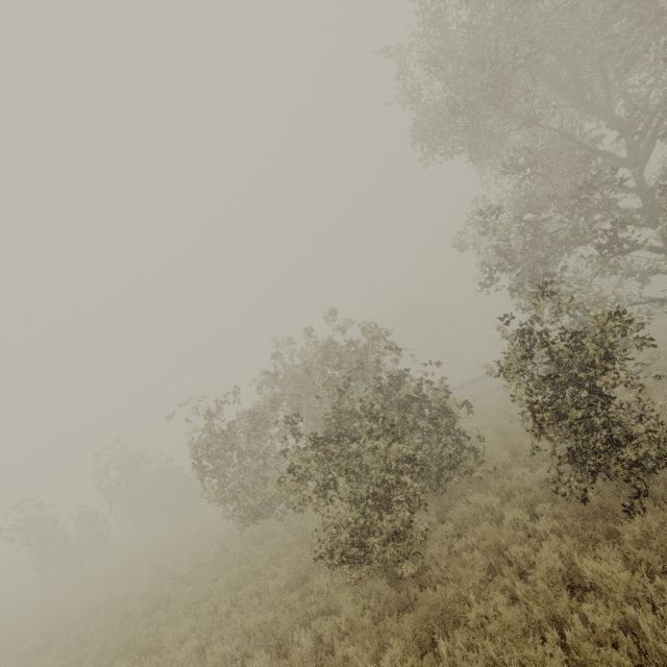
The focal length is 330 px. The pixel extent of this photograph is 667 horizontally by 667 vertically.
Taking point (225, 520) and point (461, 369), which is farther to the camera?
point (461, 369)

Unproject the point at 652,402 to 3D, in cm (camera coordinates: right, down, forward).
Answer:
(546, 118, 570)

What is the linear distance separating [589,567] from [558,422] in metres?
2.14

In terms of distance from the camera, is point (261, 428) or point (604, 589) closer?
point (604, 589)

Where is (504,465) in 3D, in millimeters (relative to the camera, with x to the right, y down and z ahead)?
(5209, 4006, 10133)

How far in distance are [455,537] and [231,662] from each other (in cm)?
532

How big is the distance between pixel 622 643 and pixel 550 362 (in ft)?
13.0

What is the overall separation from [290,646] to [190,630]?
3.45m

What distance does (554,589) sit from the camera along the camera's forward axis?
4.96 metres

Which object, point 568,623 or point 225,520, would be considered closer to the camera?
point 568,623

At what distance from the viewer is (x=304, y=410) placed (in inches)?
594

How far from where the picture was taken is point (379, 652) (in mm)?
5152

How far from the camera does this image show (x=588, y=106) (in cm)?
1287

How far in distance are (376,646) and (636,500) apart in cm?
486

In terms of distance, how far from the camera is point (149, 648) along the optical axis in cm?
779

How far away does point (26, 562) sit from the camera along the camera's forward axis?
103ft

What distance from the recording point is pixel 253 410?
44.4 feet

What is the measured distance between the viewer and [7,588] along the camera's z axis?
1036 inches

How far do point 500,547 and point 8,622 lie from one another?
21.8 metres

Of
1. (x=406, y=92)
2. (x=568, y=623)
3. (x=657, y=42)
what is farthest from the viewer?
(x=406, y=92)

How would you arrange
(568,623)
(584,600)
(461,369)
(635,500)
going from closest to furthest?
(568,623)
(584,600)
(635,500)
(461,369)

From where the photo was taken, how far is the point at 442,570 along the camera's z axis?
6.49m

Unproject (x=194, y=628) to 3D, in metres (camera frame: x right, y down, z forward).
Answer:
(-3.42, 7.27, 8.20)
